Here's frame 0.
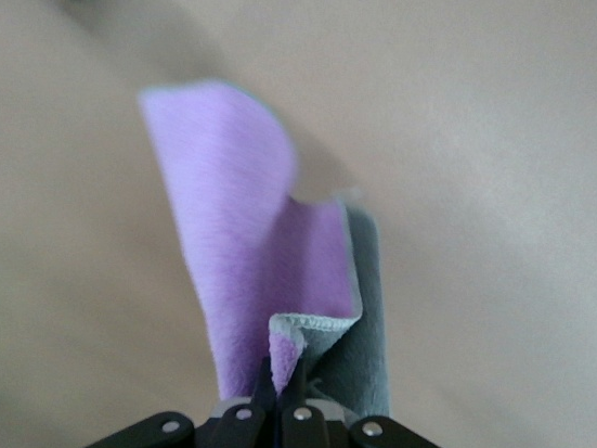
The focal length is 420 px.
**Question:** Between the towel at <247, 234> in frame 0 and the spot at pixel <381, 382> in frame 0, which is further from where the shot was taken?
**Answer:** That would be the towel at <247, 234> in frame 0.

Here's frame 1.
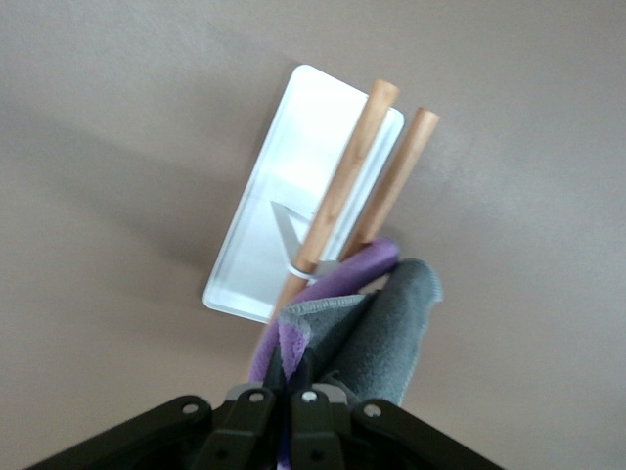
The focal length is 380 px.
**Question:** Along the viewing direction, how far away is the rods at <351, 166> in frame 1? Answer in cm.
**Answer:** It's 21.6cm away.

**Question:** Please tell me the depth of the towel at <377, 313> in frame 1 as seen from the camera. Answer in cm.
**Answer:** 19.2cm, roughly.

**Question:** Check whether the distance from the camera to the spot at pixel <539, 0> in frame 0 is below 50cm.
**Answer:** yes

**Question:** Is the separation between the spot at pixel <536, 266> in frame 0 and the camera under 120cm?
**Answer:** yes

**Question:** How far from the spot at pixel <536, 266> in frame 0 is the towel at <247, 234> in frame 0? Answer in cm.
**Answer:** Roughly 37.7cm in a straight line.

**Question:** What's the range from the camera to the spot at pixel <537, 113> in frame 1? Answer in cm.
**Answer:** Around 36.5cm.

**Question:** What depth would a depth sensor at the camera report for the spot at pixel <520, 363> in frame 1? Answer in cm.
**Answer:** Approximately 49.4cm.

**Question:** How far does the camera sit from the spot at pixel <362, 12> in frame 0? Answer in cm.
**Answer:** Close to 37.4cm.

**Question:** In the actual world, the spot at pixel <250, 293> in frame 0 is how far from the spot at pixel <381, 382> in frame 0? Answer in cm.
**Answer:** Best guess: 7.9cm.

